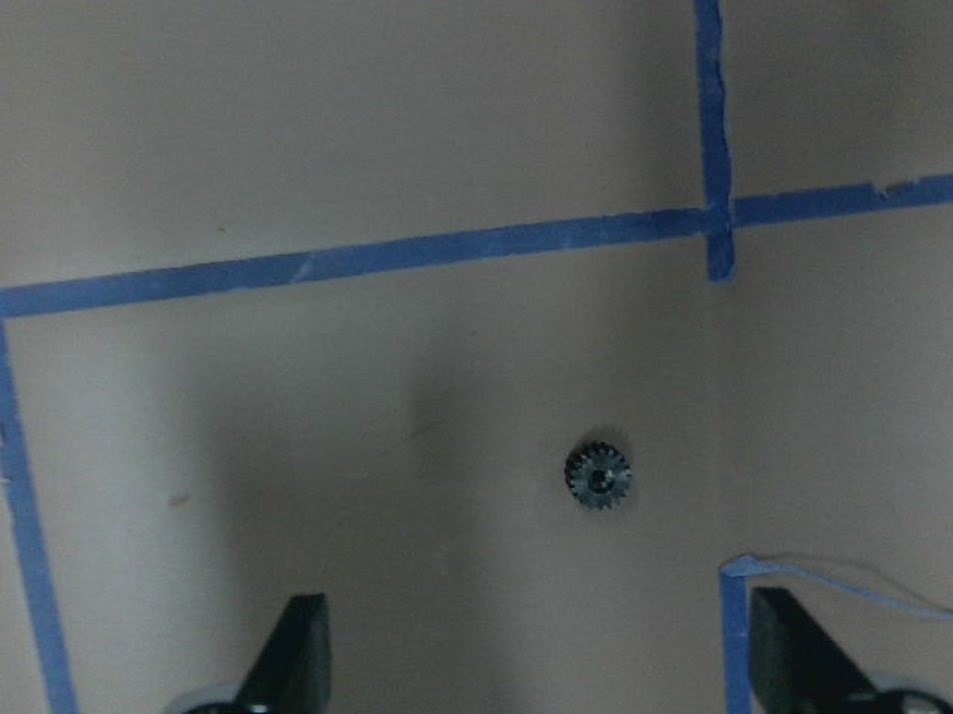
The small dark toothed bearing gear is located 8.0 centimeters from the end effector's fingertips.
